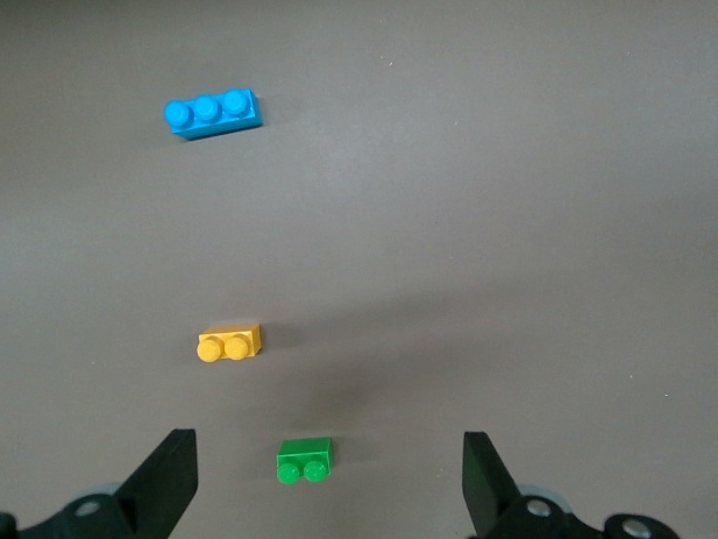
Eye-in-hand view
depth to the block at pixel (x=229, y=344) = 0.506 m
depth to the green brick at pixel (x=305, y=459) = 0.531 m
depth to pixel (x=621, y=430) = 0.570 m
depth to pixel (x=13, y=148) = 0.529 m
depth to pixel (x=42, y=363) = 0.561 m
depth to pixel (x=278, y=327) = 0.555 m
